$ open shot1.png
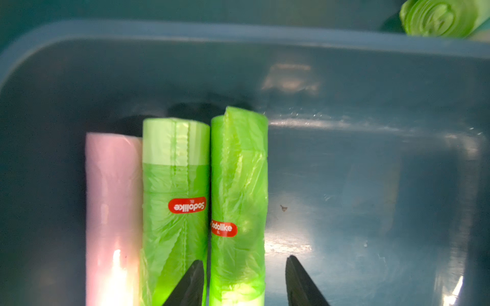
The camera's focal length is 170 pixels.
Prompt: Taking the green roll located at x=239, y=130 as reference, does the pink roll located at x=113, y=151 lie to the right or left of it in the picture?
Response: left

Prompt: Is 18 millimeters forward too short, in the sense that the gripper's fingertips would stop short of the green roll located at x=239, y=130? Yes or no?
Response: Yes

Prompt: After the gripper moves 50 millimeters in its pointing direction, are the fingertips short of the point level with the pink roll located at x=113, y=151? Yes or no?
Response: No

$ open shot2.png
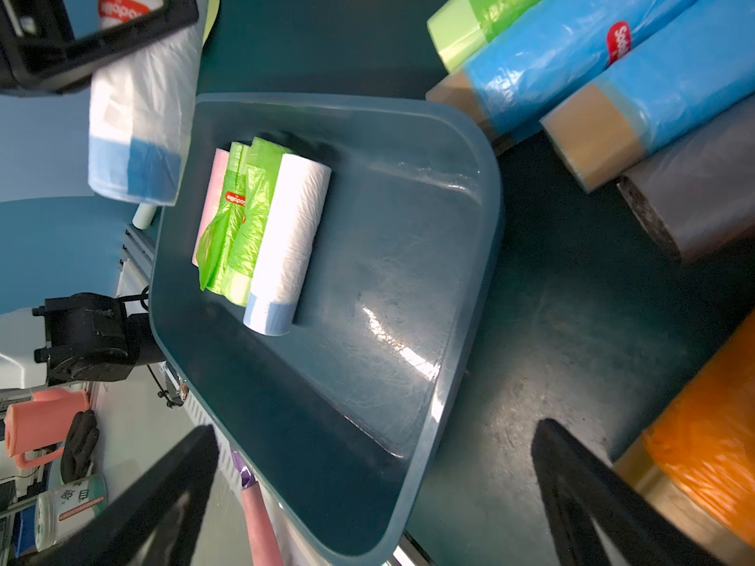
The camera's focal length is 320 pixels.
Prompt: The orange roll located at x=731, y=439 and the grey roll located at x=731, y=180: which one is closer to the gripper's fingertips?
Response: orange roll

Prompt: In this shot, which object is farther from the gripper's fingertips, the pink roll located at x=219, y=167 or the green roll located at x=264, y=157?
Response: pink roll

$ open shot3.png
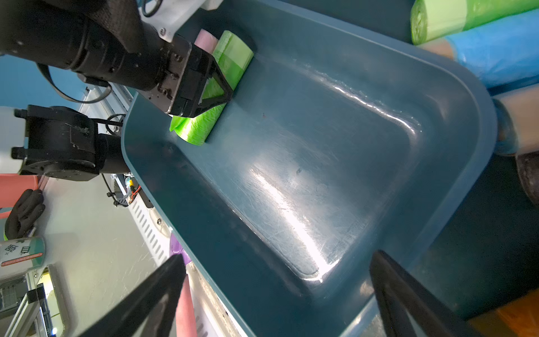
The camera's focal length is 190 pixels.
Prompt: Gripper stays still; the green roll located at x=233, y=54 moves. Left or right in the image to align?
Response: right

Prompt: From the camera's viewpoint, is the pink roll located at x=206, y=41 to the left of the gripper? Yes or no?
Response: Yes

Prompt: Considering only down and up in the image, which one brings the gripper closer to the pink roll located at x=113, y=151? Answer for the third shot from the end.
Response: up

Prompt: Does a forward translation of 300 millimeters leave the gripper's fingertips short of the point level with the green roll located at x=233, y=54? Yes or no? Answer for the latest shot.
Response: No

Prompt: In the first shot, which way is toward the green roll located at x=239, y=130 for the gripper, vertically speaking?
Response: up

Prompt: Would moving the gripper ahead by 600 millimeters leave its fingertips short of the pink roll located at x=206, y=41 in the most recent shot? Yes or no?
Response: No

